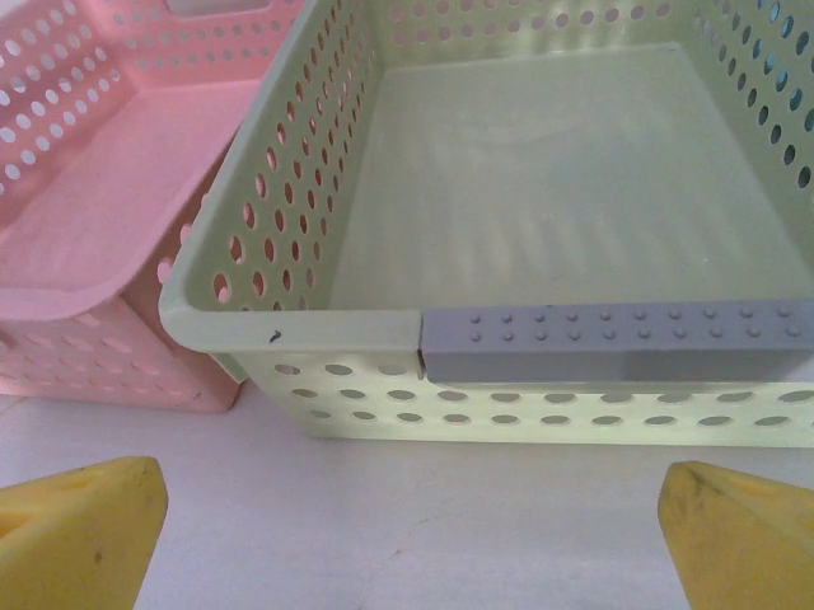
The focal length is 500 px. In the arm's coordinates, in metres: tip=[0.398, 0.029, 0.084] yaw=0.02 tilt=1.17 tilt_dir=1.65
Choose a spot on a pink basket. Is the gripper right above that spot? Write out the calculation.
Pink basket: at (125, 95)
Where the gripper would land: (445, 572)
Error right in the picture ≈ -0.231 m
Error up in the picture ≈ 0.333 m
Picture right, in the arm's axes = (cos(yaw), sin(yaw)) = (cos(0.02), sin(0.02)) = (1.000, 0.020)
Picture up, in the arm's axes = (-sin(yaw), cos(yaw)) = (-0.020, 1.000)
Move = error right · picture right + error up · picture up = -0.231 · (1.000, 0.020) + 0.333 · (-0.020, 1.000) = (-0.238, 0.328) m
New position = tip + move = (0.398, 0.029) + (-0.238, 0.328) = (0.160, 0.357) m
Distance to move = √((-0.238)² + 0.328²) = 0.405 m
Lined up (within 0.02 m)? 0.405 ≥ 0.02, so no
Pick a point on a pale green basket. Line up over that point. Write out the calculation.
Pale green basket: at (439, 153)
Where the gripper would land: (445, 572)
Error right in the picture ≈ 0.006 m
Error up in the picture ≈ 0.205 m
Picture right, in the arm's axes = (cos(yaw), sin(yaw)) = (cos(0.02), sin(0.02)) = (1.000, 0.020)
Picture up, in the arm's axes = (-sin(yaw), cos(yaw)) = (-0.020, 1.000)
Move = error right · picture right + error up · picture up = 0.006 · (1.000, 0.020) + 0.205 · (-0.020, 1.000) = (0.002, 0.205) m
New position = tip + move = (0.398, 0.029) + (0.002, 0.205) = (0.400, 0.234) m
Distance to move = √(0.002² + 0.205²) = 0.205 m
Lined up before moving (within 0.02 m)? 0.205 ≥ 0.02, so no
